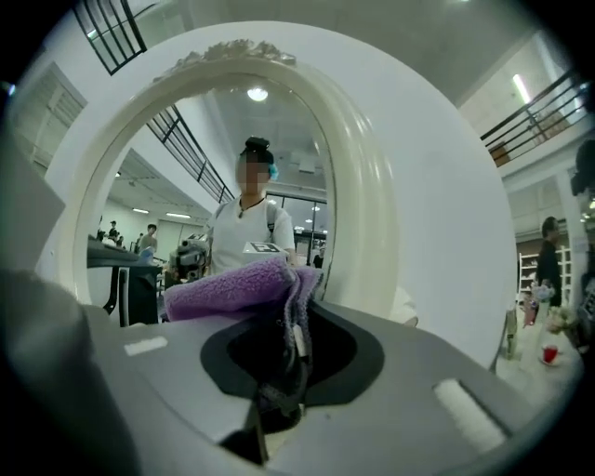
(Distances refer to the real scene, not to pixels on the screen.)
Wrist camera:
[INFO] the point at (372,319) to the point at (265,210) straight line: 610mm
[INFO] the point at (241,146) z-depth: 4428mm
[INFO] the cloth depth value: 79mm
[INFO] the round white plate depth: no round white plate in view
